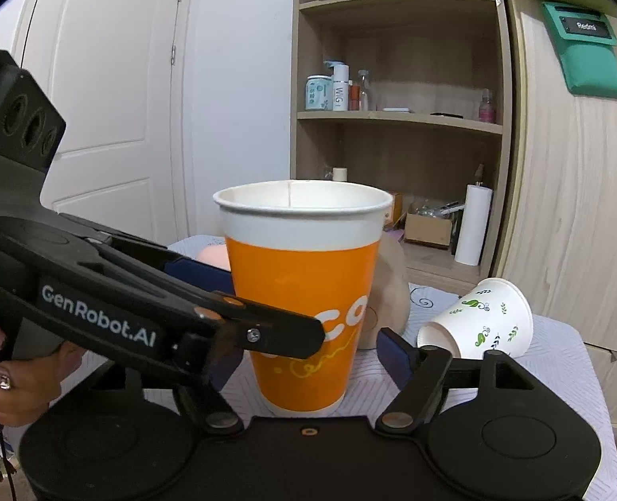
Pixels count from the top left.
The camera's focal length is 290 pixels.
How far back from the lens is pixel 425,301? Roughly is fine. Don't use digits.
three hundred millimetres
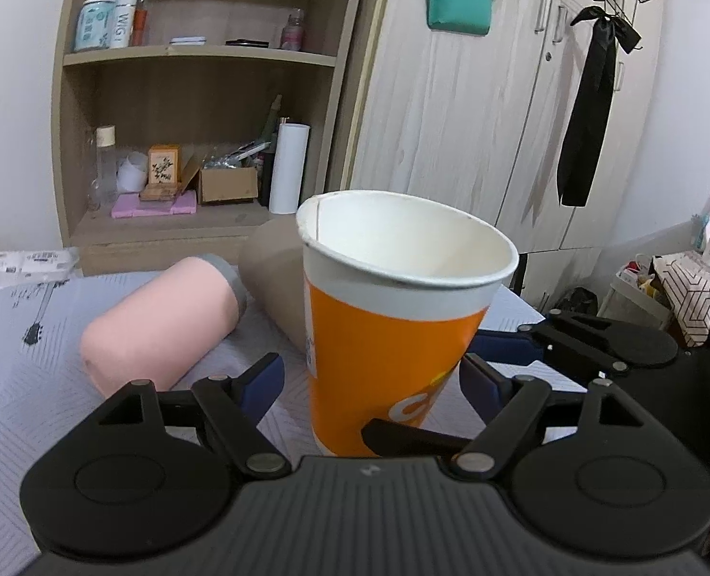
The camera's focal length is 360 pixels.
How far back from the lens is pixel 417,365? Roughly is fine. Don't use digits.
one hundred twenty-five millimetres
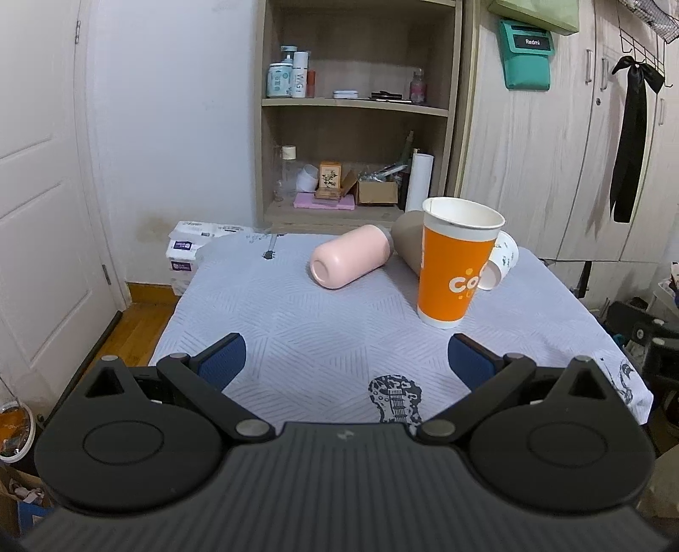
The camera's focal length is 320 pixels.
How far back from the lens is pixel 461,18? Roughly is fine. Don't use digits.
five hundred fifty-seven millimetres
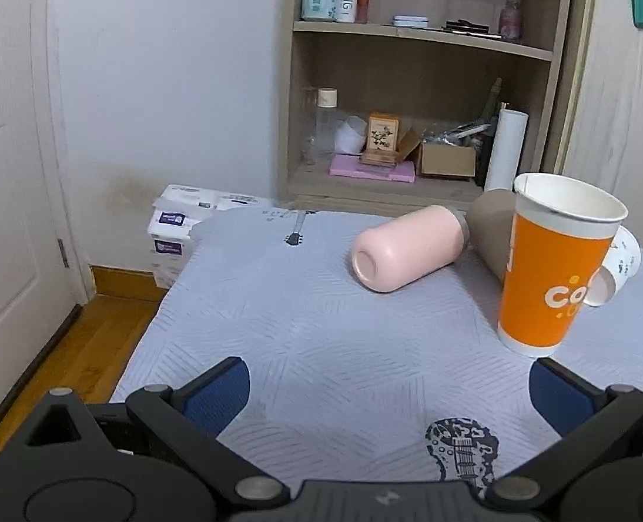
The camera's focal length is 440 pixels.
How far back from the lens is pixel 441,16? Roughly is fine. Don't use digits.
eight hundred sixty millimetres
